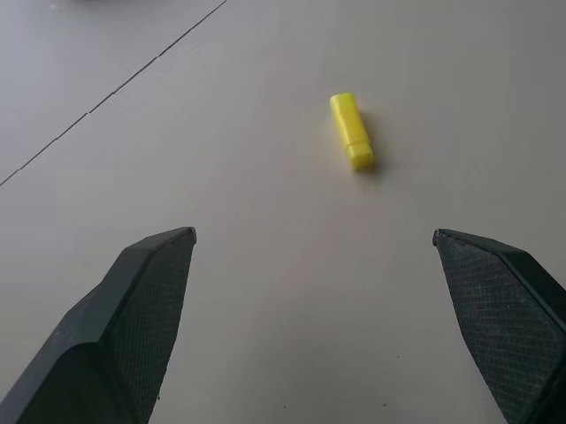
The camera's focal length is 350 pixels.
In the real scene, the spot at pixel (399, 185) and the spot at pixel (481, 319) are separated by 7.6 centimeters, point to point.
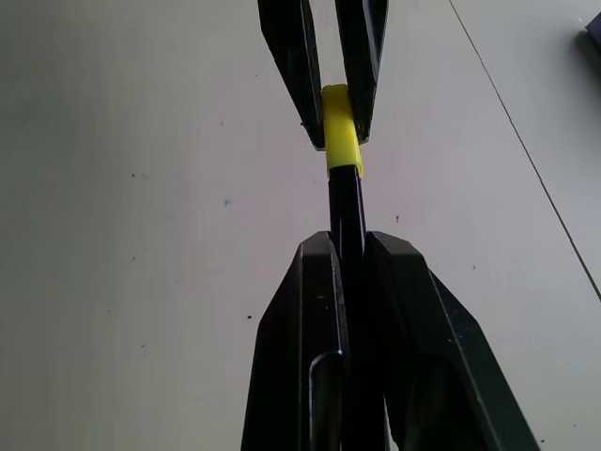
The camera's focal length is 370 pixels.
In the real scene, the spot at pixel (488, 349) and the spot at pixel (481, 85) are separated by 27.7 centimeters, point to point.
